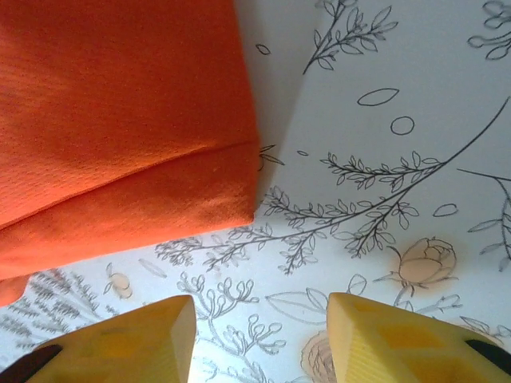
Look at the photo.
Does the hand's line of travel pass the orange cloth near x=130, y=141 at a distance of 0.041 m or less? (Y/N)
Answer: N
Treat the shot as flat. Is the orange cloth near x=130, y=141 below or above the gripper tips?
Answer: above
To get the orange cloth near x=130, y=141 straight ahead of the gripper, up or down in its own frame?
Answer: up
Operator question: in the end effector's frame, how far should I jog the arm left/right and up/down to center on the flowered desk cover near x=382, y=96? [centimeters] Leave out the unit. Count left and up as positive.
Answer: [-3.5, 5.9]
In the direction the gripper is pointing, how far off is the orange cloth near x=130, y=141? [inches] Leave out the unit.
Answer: 0.4
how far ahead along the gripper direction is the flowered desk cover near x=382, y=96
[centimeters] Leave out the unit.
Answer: 2.4
